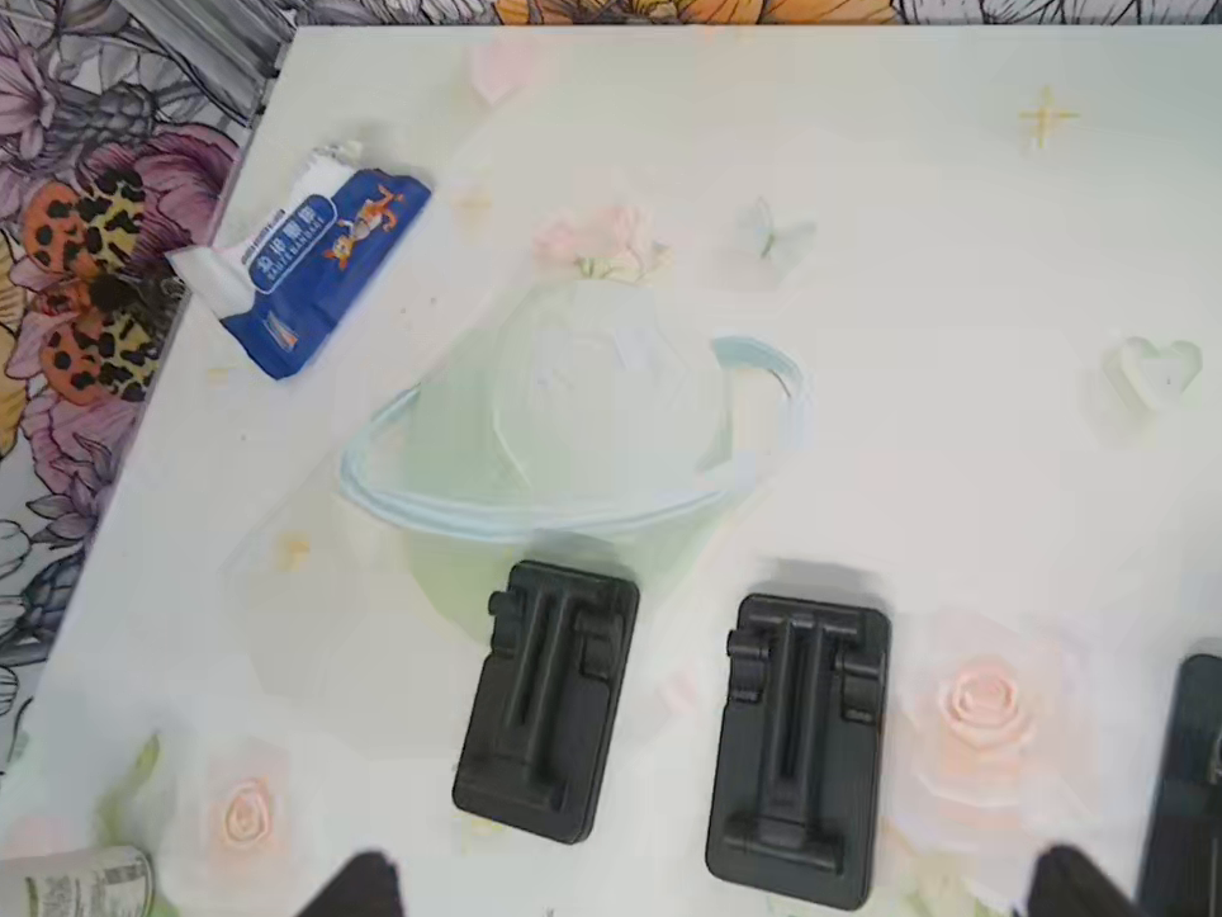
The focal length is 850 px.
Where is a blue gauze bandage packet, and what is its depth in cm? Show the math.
Position in the image: (283, 282)
Opposite edges: (222, 324), (389, 173)
Apparent size = sqrt((389 - 222)^2 + (324 - 173)^2) = 225 px
Physical size ≈ 12.8 cm
Depth = focal length * physical size / apparent size = 850 * 12.8 / 225 = 48.4 cm
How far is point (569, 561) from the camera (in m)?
0.44
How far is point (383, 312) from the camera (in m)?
0.52
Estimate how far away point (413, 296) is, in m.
0.52
